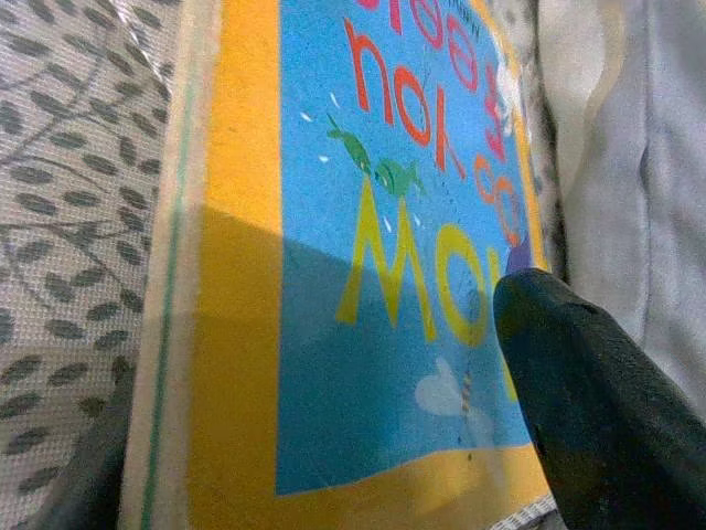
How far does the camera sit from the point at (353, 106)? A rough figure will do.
around 10 centimetres
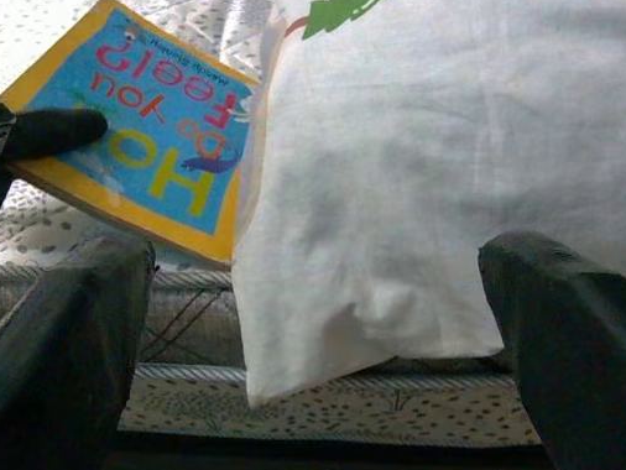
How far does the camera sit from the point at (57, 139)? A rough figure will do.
around 27 centimetres
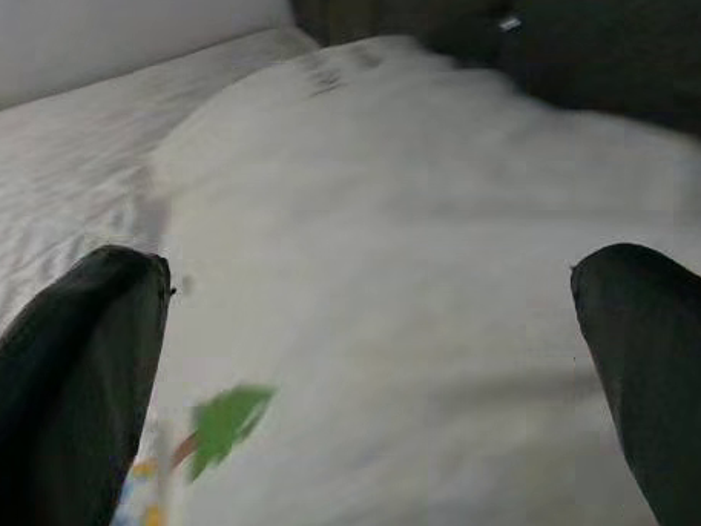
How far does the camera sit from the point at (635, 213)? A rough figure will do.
around 24 centimetres
